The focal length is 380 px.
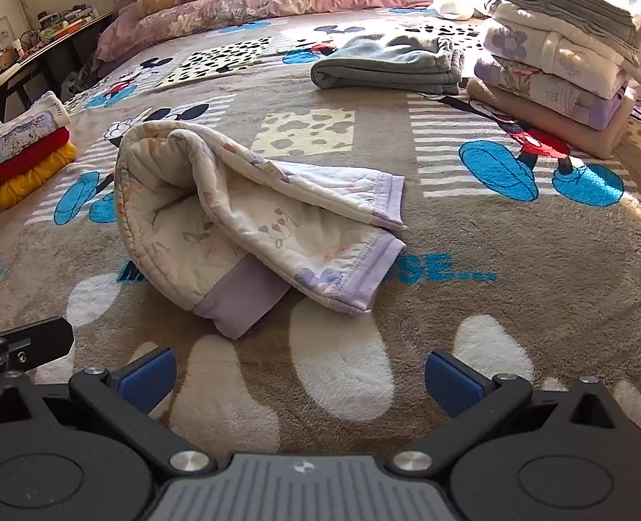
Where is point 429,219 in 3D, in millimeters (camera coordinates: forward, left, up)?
(351, -104, 39)

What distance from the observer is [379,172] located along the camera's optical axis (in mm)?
393

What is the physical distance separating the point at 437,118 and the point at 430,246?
25.3 cm

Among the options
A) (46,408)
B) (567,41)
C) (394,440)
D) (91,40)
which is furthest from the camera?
(91,40)

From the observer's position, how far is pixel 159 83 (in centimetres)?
80.4

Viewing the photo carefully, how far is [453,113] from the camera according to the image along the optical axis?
1.614ft

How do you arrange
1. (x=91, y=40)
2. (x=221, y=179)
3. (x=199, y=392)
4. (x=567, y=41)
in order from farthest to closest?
(x=91, y=40)
(x=567, y=41)
(x=221, y=179)
(x=199, y=392)

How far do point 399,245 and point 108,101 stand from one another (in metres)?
0.895

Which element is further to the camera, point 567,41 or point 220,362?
point 567,41

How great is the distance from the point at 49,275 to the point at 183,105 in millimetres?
422

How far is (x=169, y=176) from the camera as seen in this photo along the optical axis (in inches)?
12.15

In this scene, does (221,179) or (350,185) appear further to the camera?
(350,185)

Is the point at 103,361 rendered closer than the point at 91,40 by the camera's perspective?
Yes

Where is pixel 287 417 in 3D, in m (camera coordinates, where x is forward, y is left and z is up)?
(0.248, 0.022, -0.109)

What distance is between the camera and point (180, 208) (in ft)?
1.078

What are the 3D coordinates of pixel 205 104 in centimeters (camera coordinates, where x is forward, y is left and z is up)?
(62.4, 20.6, 28.3)

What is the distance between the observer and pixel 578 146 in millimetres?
404

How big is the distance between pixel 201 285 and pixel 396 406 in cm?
17.0

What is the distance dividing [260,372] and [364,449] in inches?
3.81

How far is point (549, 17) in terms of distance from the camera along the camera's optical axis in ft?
1.141

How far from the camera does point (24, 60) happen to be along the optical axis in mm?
1023

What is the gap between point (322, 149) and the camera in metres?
0.466

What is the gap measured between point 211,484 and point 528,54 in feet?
1.758
